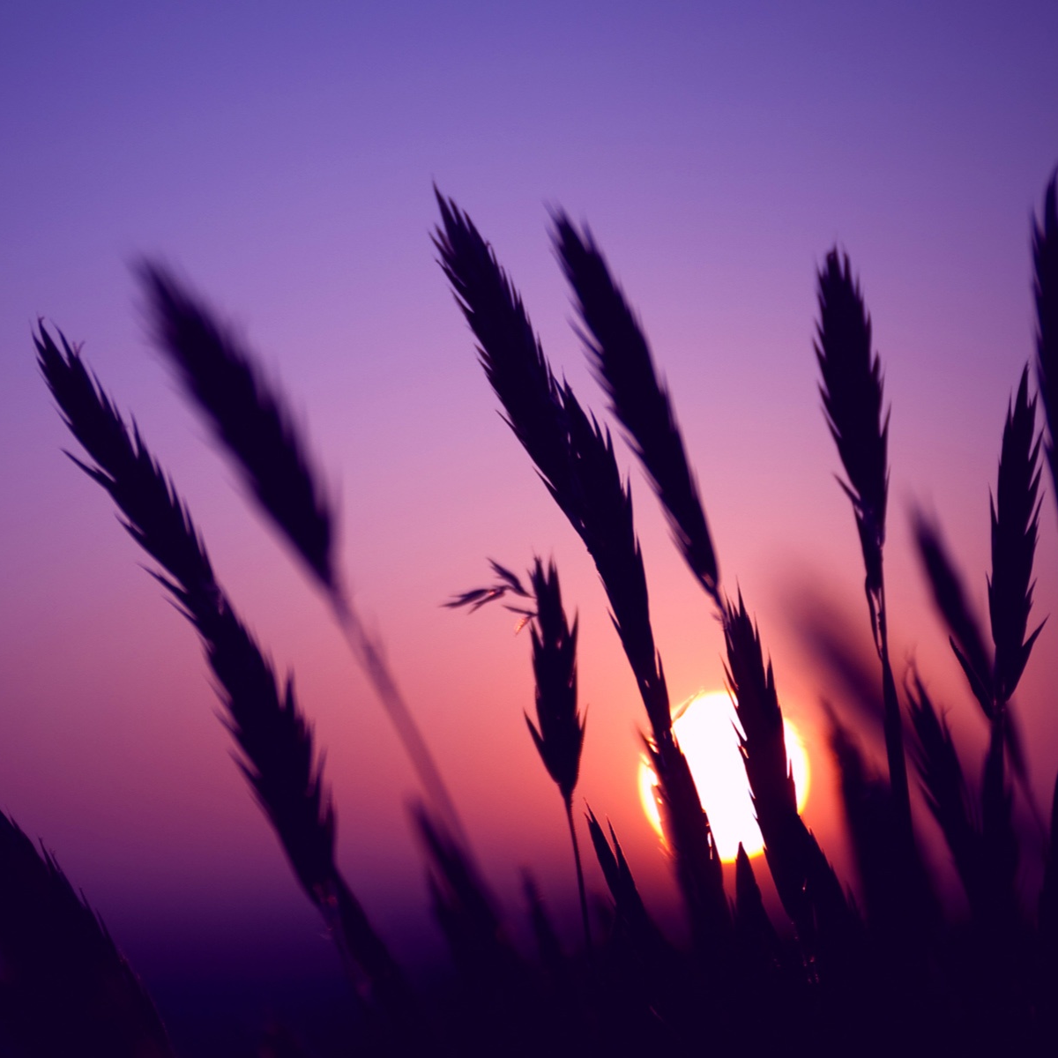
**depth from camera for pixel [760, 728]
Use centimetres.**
17.3 cm

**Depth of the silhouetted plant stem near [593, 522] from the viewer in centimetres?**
17.1 cm

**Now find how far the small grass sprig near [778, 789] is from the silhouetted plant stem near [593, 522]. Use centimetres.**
5.7 cm

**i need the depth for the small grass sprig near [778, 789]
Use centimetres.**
17.4 cm

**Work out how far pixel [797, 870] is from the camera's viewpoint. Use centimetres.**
17.4 cm

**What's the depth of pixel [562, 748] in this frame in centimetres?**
20.1 cm

